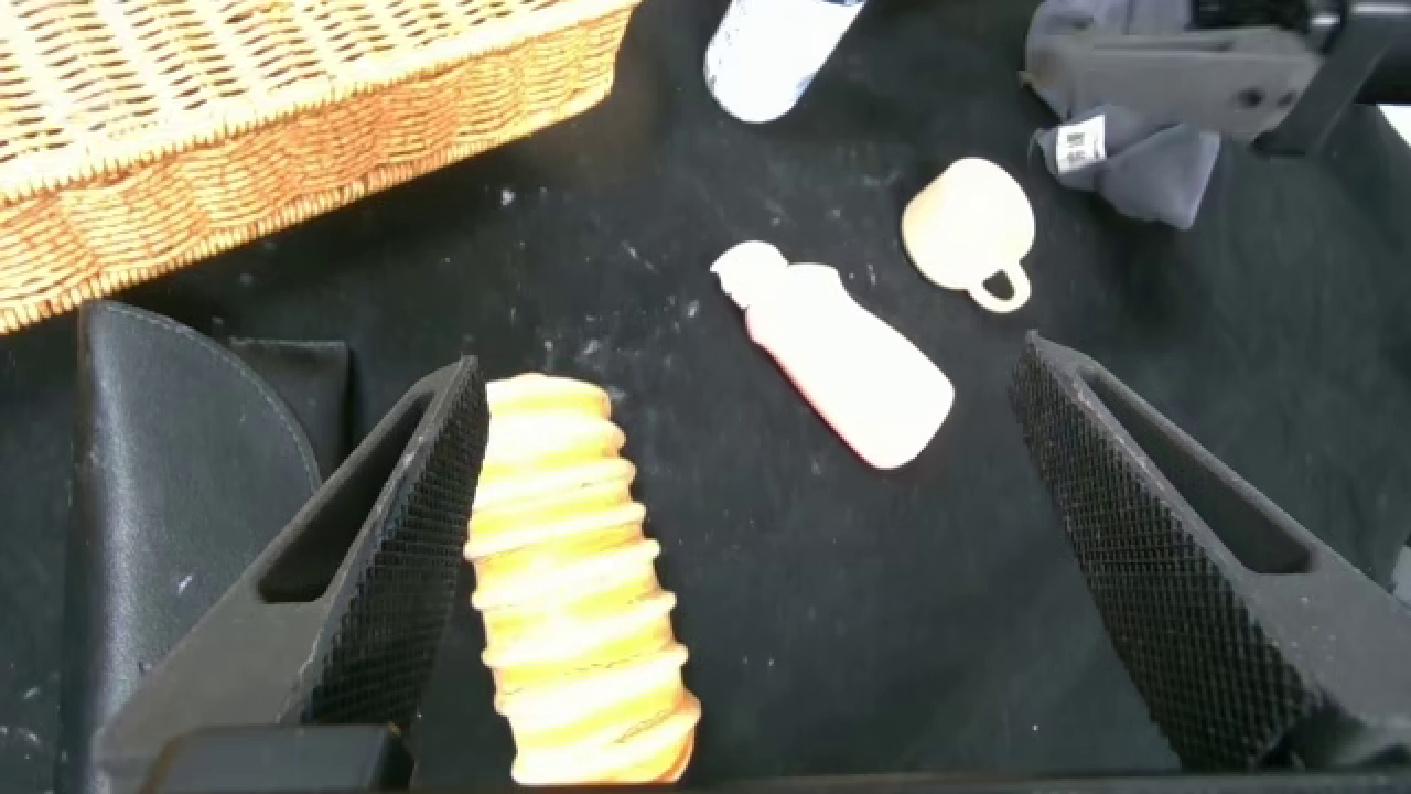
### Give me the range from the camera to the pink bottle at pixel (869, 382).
300 mm.

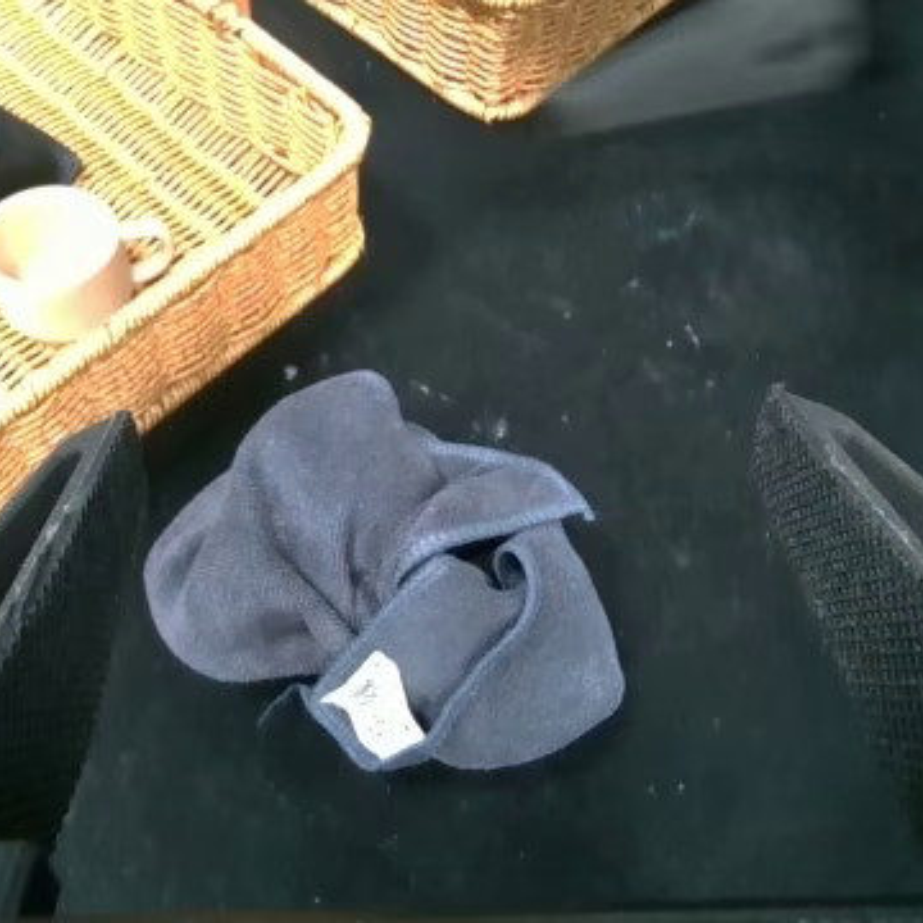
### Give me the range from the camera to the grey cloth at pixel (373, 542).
259 mm.

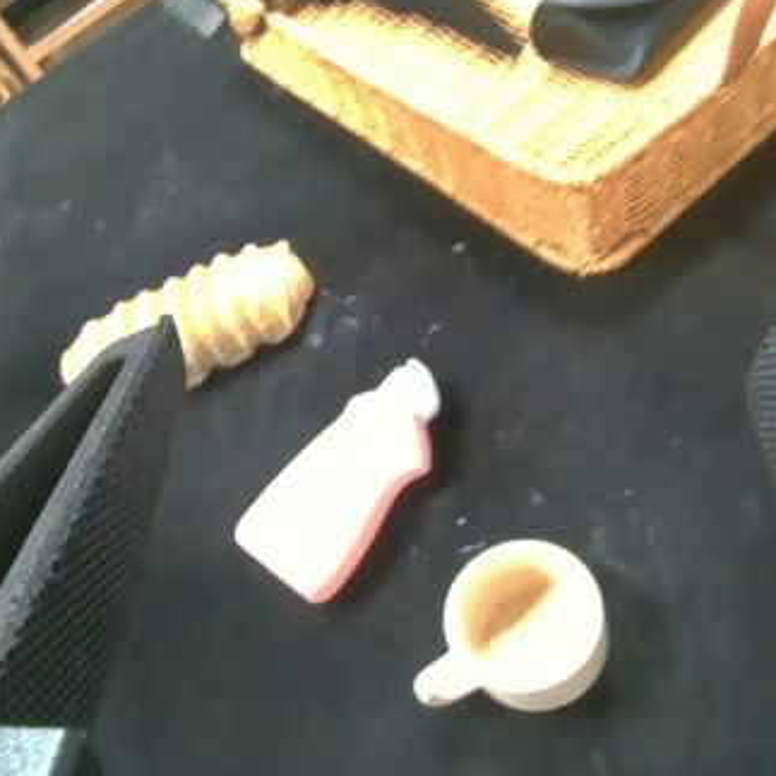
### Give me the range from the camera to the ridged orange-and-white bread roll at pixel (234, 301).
419 mm.

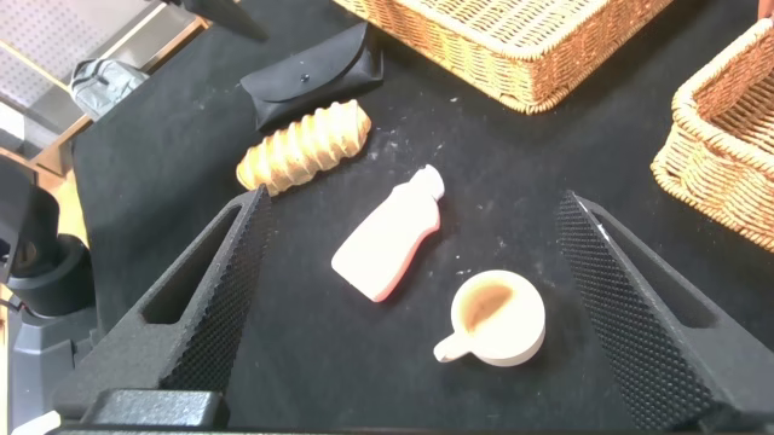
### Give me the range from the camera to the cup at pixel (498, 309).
271 mm.

